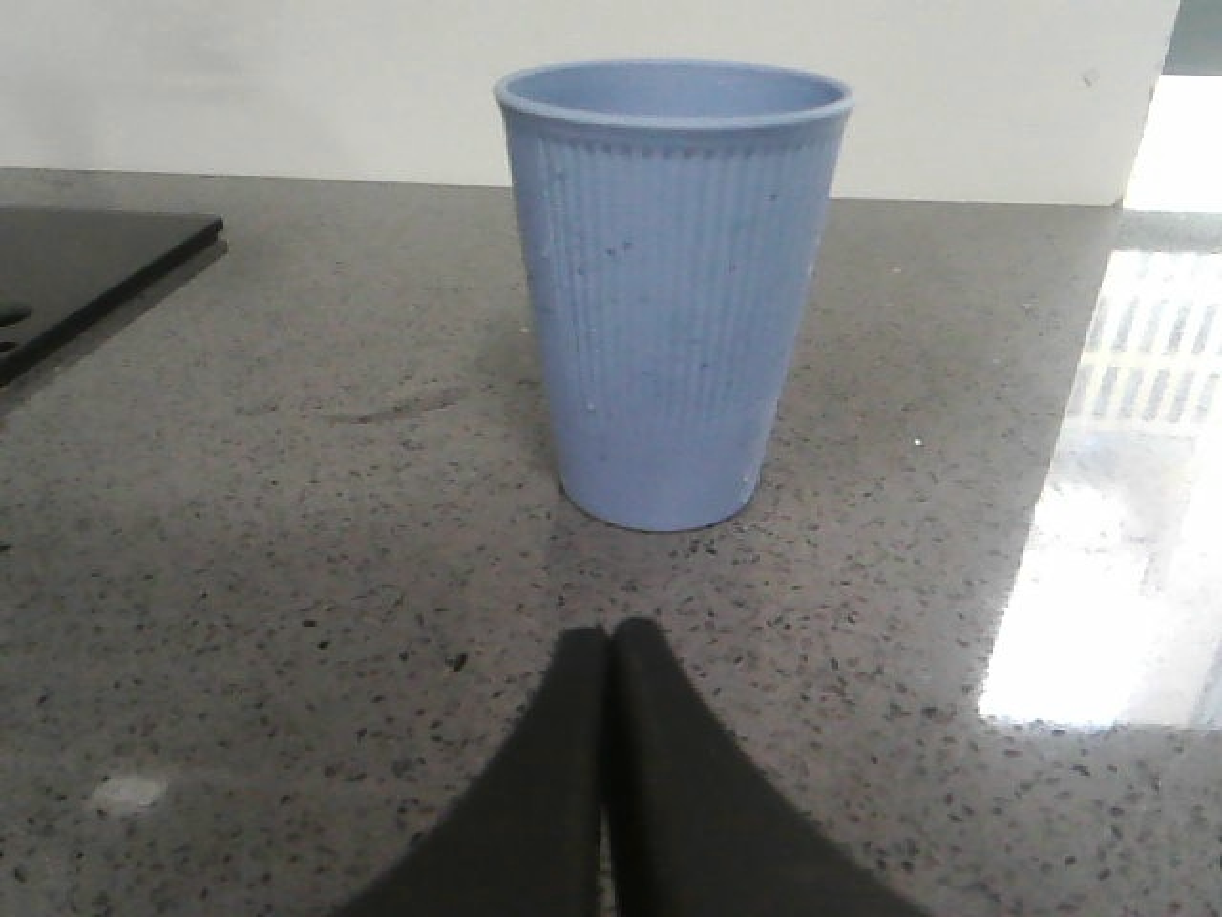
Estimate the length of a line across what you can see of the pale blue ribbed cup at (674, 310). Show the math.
True size ~ 12.7 cm
Edge pixels: (674, 60), (674, 532)
Size in pixels = 532 - 60 = 472 px
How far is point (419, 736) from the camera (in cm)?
18.8
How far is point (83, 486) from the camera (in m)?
0.265
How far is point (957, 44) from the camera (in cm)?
49.6
